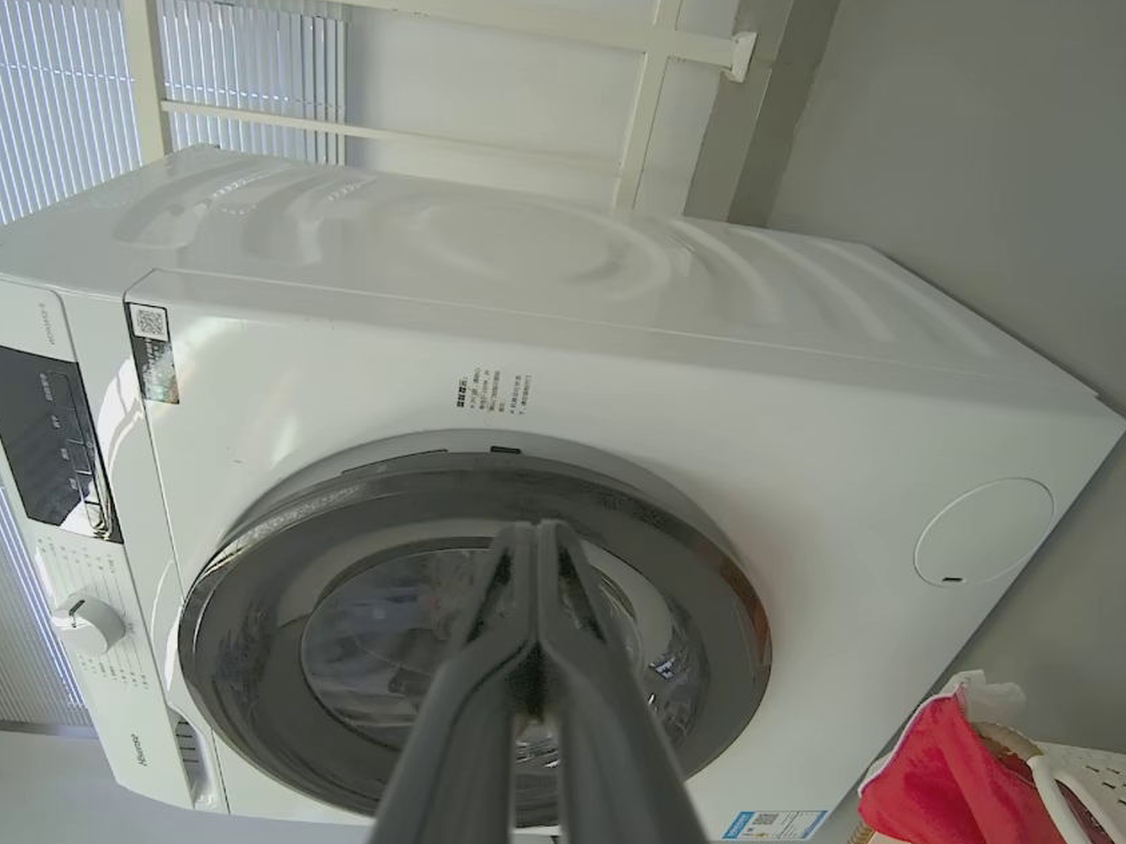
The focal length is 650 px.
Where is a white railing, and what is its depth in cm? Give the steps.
Location: (667, 44)
Edge pixels: (135, 82), (663, 82)
Size in pixels = 663 - 135 = 528 px
Actual size ≈ 80.4 cm
Depth = focal length × actual size / size in pixels = 650 × 80.4 / 528 = 99.0 cm
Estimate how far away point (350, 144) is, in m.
1.094
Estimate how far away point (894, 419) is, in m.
0.416
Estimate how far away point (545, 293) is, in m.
0.462
